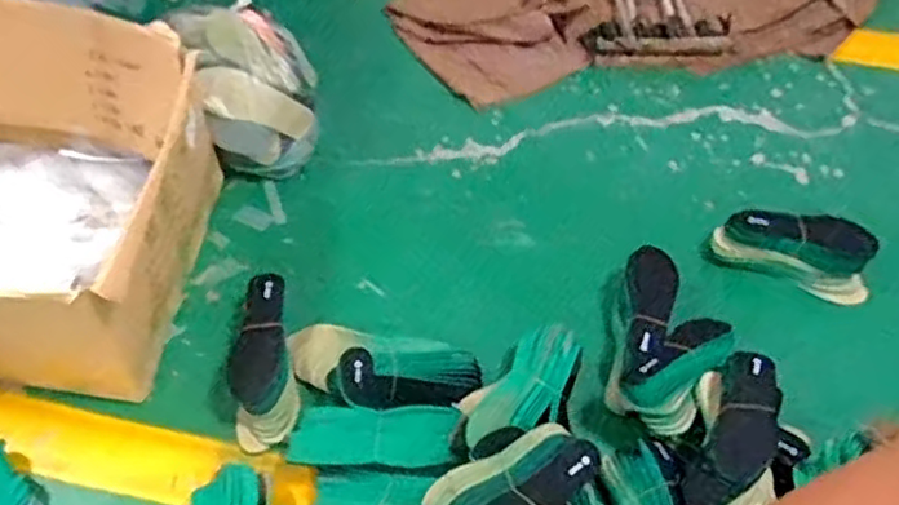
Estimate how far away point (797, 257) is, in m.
1.502
